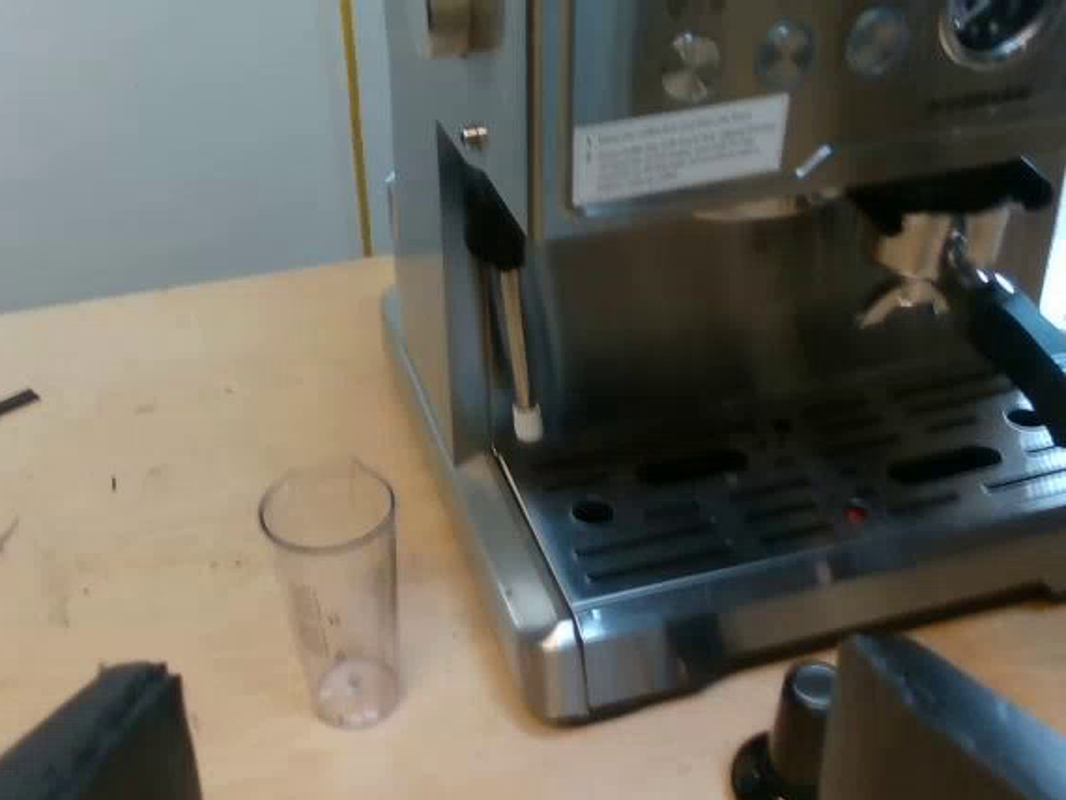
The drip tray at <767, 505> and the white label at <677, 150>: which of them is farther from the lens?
drip tray

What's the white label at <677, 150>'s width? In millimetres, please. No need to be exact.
25

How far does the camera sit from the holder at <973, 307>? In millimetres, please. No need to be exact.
444

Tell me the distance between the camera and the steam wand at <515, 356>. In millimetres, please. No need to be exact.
485

